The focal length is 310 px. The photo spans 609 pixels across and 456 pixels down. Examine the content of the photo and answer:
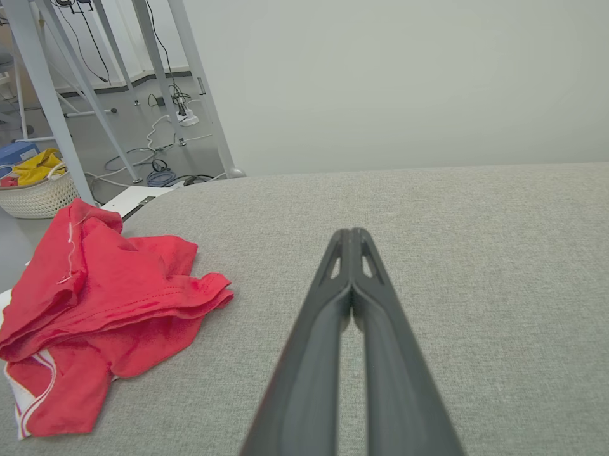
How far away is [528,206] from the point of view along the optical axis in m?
0.320

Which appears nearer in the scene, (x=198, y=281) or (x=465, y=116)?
(x=198, y=281)

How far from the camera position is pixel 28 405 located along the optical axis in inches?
9.45

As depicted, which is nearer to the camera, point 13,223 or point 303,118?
point 303,118

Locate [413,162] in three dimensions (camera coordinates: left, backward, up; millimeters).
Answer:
(-245, -671, 149)

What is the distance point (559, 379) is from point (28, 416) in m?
0.367

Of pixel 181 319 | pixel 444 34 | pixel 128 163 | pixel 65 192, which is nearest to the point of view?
pixel 181 319

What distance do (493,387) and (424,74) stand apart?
0.542 meters

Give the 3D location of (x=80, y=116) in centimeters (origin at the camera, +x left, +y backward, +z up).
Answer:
(161.0, -233.4, 80.6)

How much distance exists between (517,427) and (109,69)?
2777mm

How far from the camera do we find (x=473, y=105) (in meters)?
0.566

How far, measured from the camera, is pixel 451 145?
627 millimetres

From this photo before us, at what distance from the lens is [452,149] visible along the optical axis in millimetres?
633

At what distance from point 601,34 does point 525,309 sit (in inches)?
22.11

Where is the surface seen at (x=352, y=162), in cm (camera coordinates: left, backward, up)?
(-11.1, -70.3, 15.3)

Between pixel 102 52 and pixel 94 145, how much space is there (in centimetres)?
81.7

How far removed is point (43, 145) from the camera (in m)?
1.921

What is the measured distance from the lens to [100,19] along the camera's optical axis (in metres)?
1.920

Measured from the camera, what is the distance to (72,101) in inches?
96.14

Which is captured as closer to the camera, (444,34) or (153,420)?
(153,420)

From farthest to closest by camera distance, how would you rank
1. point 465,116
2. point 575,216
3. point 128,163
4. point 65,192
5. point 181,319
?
point 128,163 → point 65,192 → point 465,116 → point 575,216 → point 181,319

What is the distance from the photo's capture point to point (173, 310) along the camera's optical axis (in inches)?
9.40

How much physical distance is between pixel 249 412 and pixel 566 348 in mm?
228
